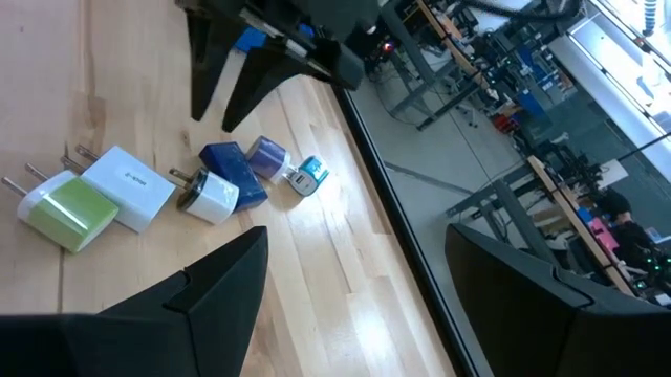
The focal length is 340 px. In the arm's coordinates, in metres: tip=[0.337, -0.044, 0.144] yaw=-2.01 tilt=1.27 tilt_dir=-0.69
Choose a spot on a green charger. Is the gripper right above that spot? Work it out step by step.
Green charger: pixel (64, 208)
Going straight down, the gripper lands at: (177, 374)
Gap right in the picture ≈ -0.092 m
Gap up in the picture ≈ 0.052 m
Picture right, in the arm's axes = (cos(yaw), sin(yaw)) = (cos(-2.01), sin(-2.01)) = (-0.425, -0.905)
Picture up, in the arm's axes = (-sin(yaw), cos(yaw)) = (0.905, -0.425)
Move = gap right × picture right + gap up × picture up = -0.092 × (-0.425, -0.905) + 0.052 × (0.905, -0.425) = (0.086, 0.061) m
Goal = tip + move = (0.337, -0.044) + (0.086, 0.061) = (0.423, 0.017) m
Distance to move = √(0.086² + 0.061²) = 0.105 m
Lined up (within 0.02 m)? 0.105 ≥ 0.02, so no
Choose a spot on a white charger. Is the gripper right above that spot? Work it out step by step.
White charger: pixel (208, 199)
Going straight down, the gripper lands at: (177, 374)
Gap right in the picture ≈ -0.025 m (measured in the arm's xy plane; from this camera angle, the point appears right of the landing spot)
Gap up in the picture ≈ 0.103 m
Picture right, in the arm's axes = (cos(yaw), sin(yaw)) = (cos(-2.01), sin(-2.01)) = (-0.425, -0.905)
Picture up, in the arm's axes = (-sin(yaw), cos(yaw)) = (0.905, -0.425)
Move = gap right × picture right + gap up × picture up = -0.025 × (-0.425, -0.905) + 0.103 × (0.905, -0.425) = (0.104, -0.021) m
Goal = tip + move = (0.337, -0.044) + (0.104, -0.021) = (0.441, -0.065) m
Distance to move = √(0.104² + (-0.021)²) = 0.106 m
Lined up (within 0.02 m)? 0.106 ≥ 0.02, so no
